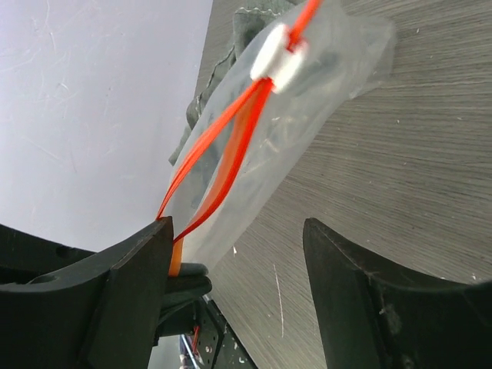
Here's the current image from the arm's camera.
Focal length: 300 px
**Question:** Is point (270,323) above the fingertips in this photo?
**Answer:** No

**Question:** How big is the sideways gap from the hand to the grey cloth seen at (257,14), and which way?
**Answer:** Right by 0.024 meters

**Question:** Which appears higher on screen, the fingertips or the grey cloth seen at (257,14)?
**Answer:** The grey cloth seen at (257,14)

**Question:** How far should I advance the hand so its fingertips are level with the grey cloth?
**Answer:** 0.380 meters

